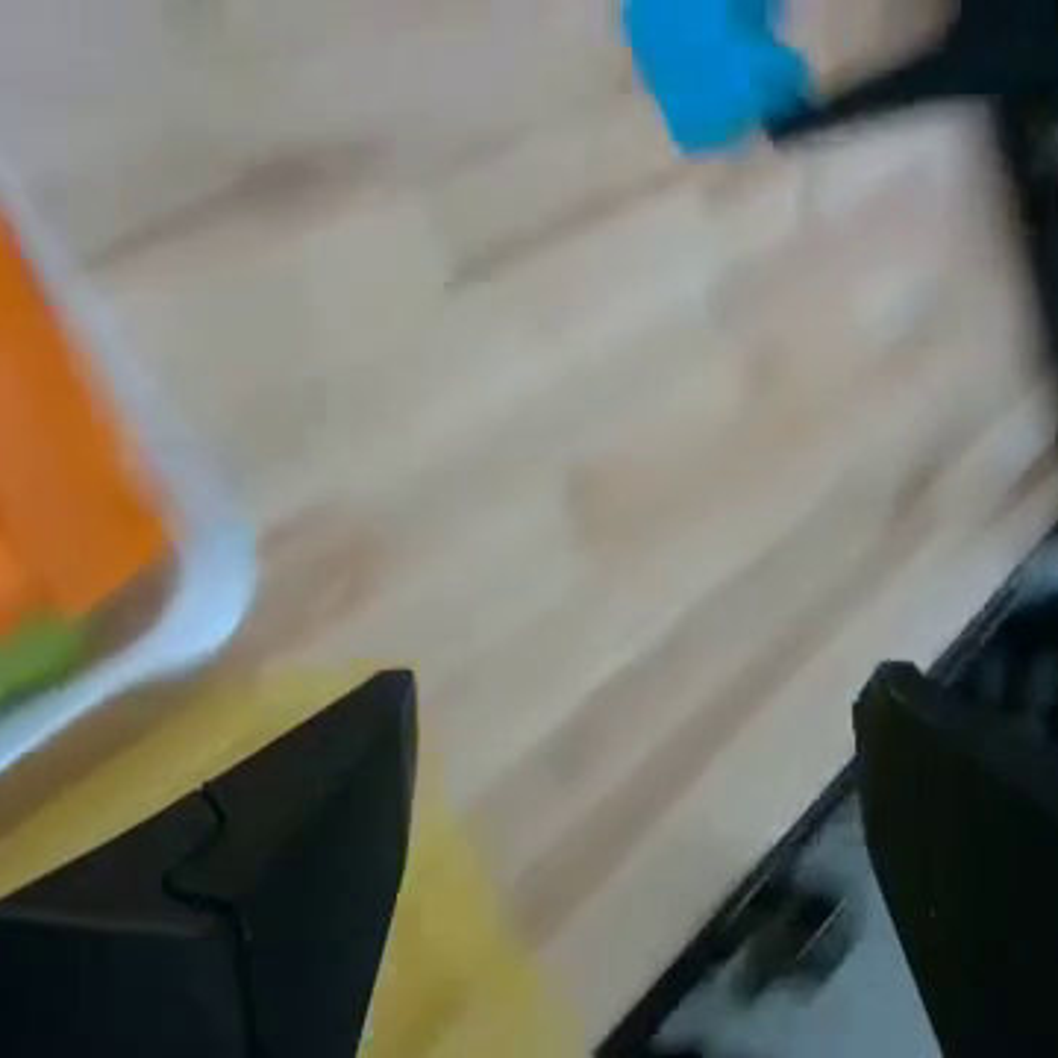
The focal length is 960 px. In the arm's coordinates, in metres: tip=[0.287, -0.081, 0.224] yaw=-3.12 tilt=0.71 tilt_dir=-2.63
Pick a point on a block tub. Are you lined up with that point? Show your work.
Block tub: pixel (201, 574)
Going straight down, the gripper lands at: (175, 588)
Gap right in the image ≈ 0.004 m
Gap up in the image ≈ 0.004 m
Image right, in the arm's axes = (cos(yaw), sin(yaw)) = (cos(-3.12), sin(-3.12)) = (-1.000, -0.022)
Image up, in the arm's axes = (-sin(yaw), cos(yaw)) = (0.022, -1.000)
Move = gap right * image right + gap up * image up = 0.004 * (-1.000, -0.022) + 0.004 * (0.022, -1.000) = (-0.004, -0.004) m
New position = tip + move = (0.287, -0.081) + (-0.004, -0.004) = (0.283, -0.085) m
Length of the move = sqrt((-0.004)^2 + (-0.004)^2) = 0.006 m
Lined up (within 0.02 m)? 0.006 < 0.02, so yes
